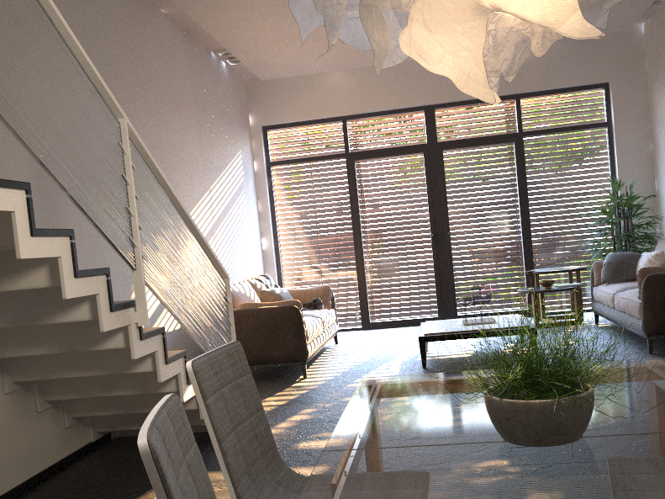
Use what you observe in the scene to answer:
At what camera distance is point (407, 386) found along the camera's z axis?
7.79 ft

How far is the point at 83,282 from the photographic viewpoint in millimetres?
3097

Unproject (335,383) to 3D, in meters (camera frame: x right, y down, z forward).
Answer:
(0.03, 1.16, 6.41)

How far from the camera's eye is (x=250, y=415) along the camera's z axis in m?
2.25

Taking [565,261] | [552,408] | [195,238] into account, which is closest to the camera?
[552,408]

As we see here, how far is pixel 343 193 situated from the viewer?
10.2 m

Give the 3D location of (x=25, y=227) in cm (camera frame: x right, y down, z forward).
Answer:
(-112, -8, 270)

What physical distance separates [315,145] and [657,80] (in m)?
4.33

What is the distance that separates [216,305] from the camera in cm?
471

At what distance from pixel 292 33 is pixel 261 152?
2.59m

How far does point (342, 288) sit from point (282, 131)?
231 centimetres

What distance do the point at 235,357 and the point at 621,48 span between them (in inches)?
343

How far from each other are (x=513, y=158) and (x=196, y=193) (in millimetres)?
4472

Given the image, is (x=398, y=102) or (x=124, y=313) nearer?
(x=124, y=313)

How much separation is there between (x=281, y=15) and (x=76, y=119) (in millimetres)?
4521

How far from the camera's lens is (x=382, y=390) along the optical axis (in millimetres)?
2347

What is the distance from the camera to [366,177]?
1019cm

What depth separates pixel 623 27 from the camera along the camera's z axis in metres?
9.03

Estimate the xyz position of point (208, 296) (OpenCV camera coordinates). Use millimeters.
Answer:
(-764, 291, 4580)

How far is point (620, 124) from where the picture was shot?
9565 millimetres

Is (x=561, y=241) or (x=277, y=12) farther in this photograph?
(x=561, y=241)

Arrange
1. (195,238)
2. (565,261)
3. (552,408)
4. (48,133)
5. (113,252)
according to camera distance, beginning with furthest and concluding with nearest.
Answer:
(565,261), (113,252), (195,238), (48,133), (552,408)

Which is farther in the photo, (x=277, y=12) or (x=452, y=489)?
(x=277, y=12)
